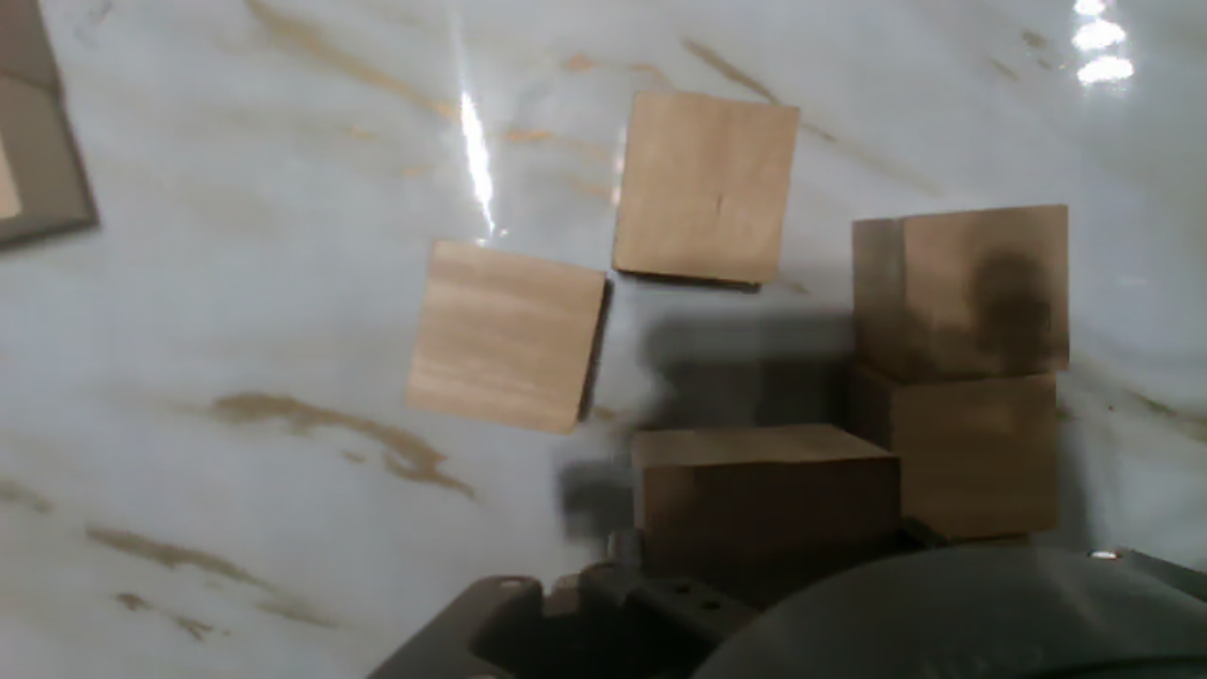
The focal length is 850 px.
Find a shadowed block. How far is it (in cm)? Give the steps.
Location: (962, 272)
Edge pixels: (854, 302), (1067, 288)
Size in pixels = √((1067 - 854)² + (302 - 288)²) = 213 px
True size ≈ 7.7 cm
Distance from the camera = focal length · true size / size in pixels = 850 · 7.7 / 213 = 30.7 cm
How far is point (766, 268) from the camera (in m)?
0.295
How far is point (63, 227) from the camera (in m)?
0.335
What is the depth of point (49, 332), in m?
0.339
